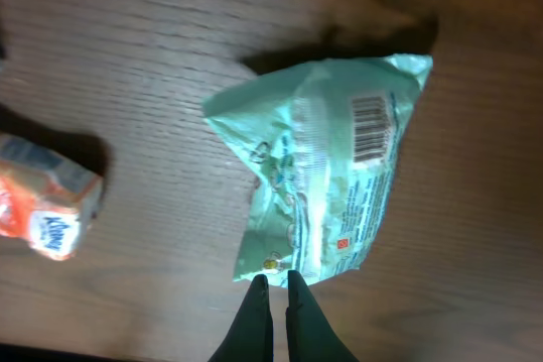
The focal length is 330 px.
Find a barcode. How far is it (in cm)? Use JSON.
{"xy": [371, 119], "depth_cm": 11.3}
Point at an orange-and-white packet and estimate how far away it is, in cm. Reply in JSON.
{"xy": [24, 194], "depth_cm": 14.8}
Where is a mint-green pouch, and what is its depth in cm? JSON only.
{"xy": [310, 121], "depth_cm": 11.1}
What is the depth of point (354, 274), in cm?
21.8
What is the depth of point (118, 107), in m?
0.15
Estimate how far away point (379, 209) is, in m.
0.14
